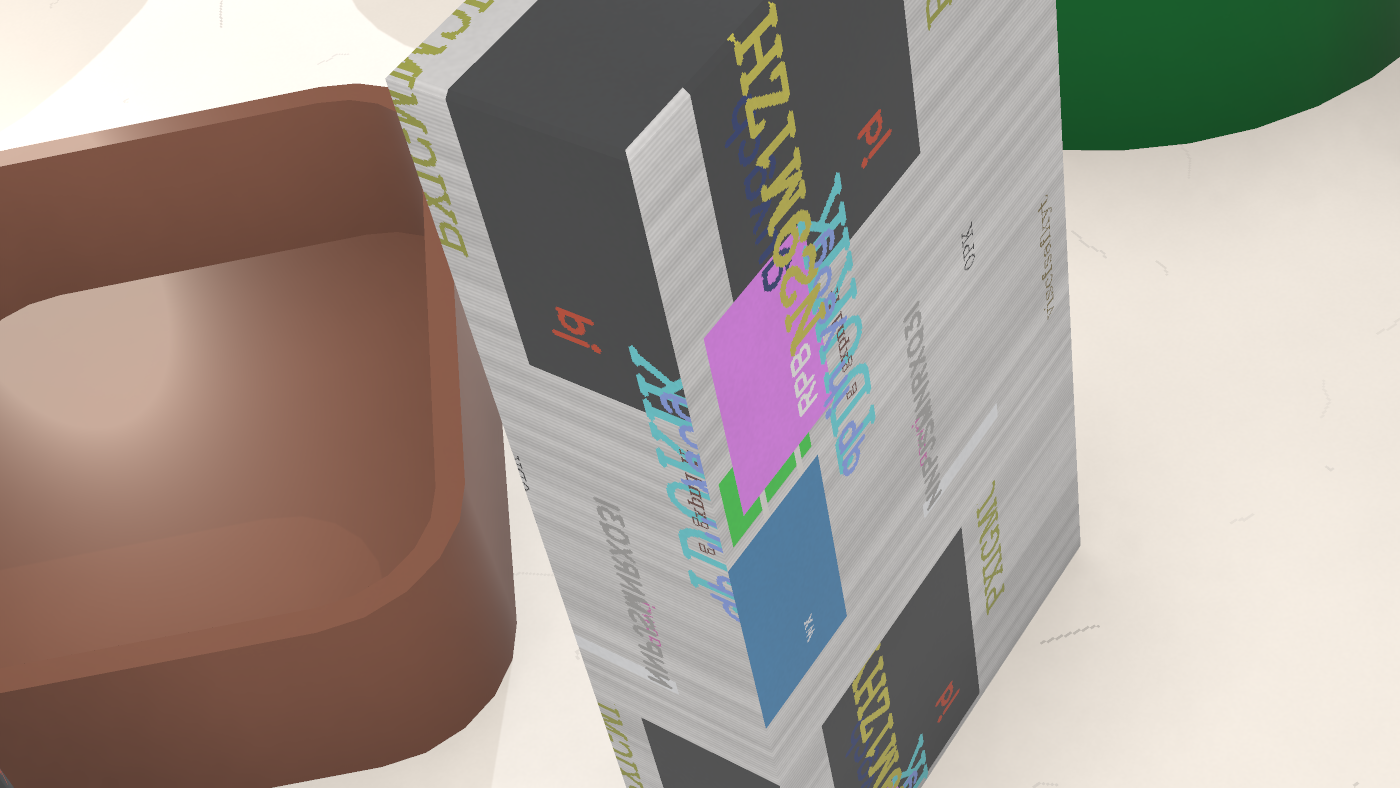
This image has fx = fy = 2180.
The point at (743, 315) further away than the point at (1080, 93)? Return a boolean.
false
Judge whether the point at (1006, 234) lies more than 23 cm away from the camera. Return a boolean.
true
Along the viewing direction, how far away is the point at (92, 765), in cm? Digits only.
37.5
